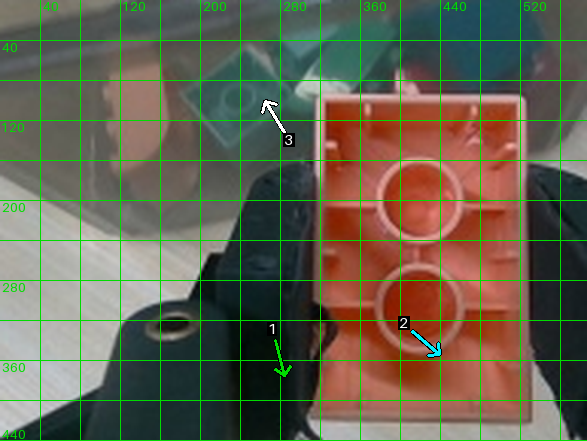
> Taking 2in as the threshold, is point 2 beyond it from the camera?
Yes.
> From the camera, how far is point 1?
3.0in.
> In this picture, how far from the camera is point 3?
6.9in.
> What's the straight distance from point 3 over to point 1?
4.3in.
